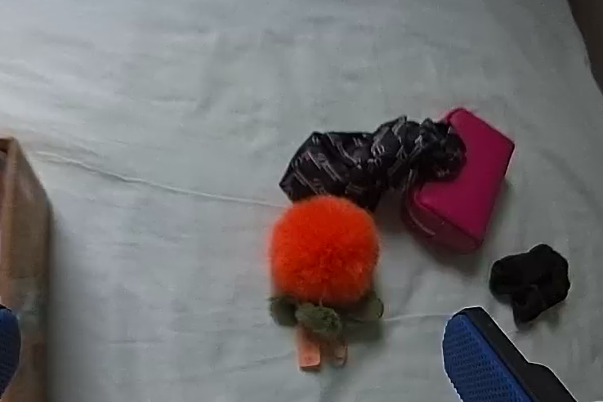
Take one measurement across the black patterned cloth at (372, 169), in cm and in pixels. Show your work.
Real size ≈ 5.0 cm
Edge pixels: (366, 132), (378, 202)
Apparent size = √((378 - 366)² + (202 - 132)²) = 71 px
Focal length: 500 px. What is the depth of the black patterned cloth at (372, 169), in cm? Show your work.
Distance from the camera = focal length · real size / apparent size = 500 · 5.0 / 71 = 35.2 cm
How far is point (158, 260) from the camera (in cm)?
33.5
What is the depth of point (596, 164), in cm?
40.6
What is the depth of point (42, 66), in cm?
37.6
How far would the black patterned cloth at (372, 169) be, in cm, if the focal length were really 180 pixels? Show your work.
Distance from the camera = focal length · real size / apparent size = 180 · 5.0 / 71 = 12.7 cm
